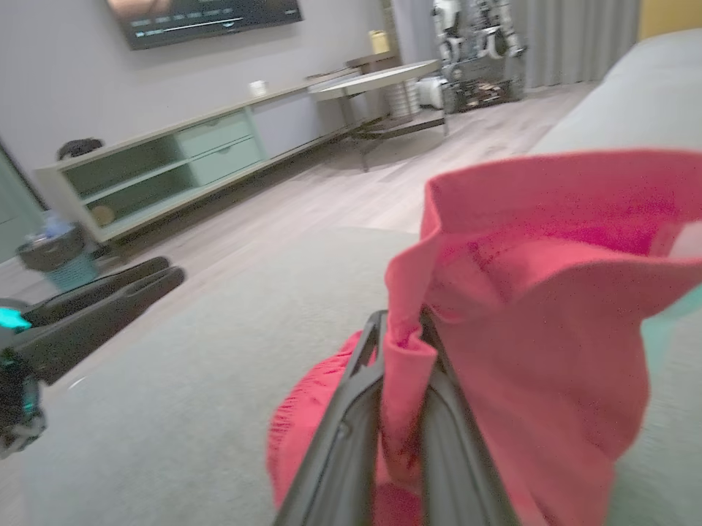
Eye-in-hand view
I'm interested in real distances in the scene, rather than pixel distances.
Straight-line distance, point (42,256) to point (493,124): 2.59m.
Point (493,124) is at a depth of 2.44m.
The distance from point (307,364) to point (36,85) is 2.27m.
In the comparison between point (389,203) and point (504,145), the closer to the camera is point (389,203).
